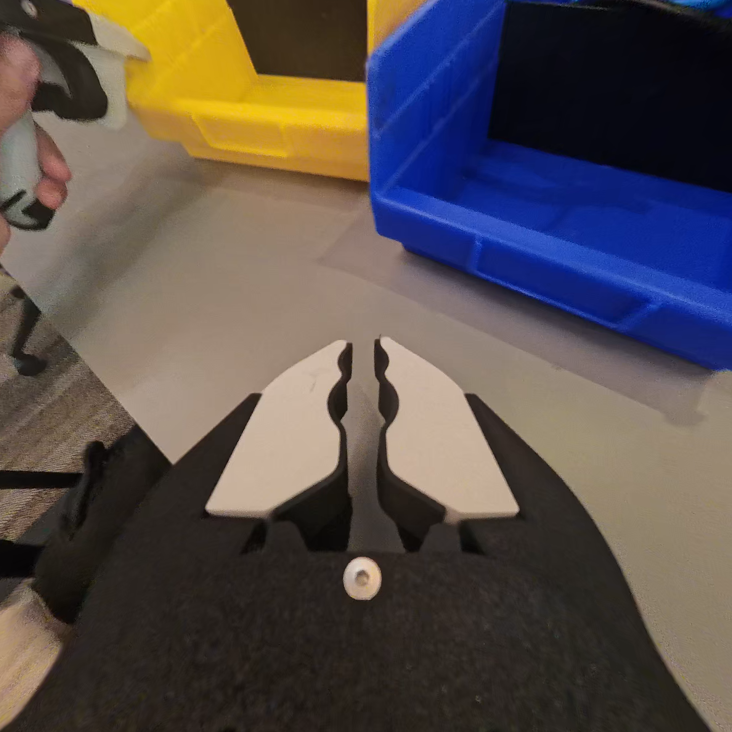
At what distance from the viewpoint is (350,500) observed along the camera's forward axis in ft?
0.509

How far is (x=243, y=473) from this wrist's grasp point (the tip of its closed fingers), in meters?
0.085

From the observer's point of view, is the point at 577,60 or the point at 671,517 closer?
the point at 671,517

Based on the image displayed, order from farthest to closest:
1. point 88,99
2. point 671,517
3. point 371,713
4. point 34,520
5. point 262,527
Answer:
point 34,520, point 88,99, point 671,517, point 262,527, point 371,713

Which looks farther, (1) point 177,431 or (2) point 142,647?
(1) point 177,431

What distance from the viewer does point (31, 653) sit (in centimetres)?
18.3

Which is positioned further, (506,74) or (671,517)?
(506,74)

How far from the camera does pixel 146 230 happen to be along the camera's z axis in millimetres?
256

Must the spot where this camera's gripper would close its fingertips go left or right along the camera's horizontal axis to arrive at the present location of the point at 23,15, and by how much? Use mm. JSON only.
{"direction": "left", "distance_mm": 177}

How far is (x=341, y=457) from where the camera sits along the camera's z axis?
7.5cm

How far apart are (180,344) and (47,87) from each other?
177mm

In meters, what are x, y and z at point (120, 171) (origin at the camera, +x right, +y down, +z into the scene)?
(-0.235, -0.186, 0.294)

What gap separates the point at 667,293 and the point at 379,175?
14.0 cm

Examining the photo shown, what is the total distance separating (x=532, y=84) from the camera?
207mm

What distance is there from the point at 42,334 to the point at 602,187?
161.9cm

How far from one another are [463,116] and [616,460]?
8.88 inches

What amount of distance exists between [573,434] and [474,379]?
0.054 metres

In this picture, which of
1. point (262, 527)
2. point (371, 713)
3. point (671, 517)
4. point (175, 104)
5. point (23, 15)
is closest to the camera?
point (371, 713)

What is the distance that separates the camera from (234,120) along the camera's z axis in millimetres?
216

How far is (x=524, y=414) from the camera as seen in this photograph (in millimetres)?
162

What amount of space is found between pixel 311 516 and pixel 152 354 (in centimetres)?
19.2

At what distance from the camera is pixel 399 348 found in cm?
11.7

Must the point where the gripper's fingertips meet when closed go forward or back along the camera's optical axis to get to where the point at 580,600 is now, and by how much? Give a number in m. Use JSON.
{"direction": "back", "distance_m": 0.093}

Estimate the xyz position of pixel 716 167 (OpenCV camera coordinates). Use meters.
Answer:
(0.218, -0.124, 0.191)

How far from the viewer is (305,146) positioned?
216 mm

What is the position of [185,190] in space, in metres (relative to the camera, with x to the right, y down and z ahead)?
(-0.160, -0.155, 0.272)

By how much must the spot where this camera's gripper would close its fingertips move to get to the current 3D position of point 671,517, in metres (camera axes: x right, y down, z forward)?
(0.137, 0.077, -0.007)
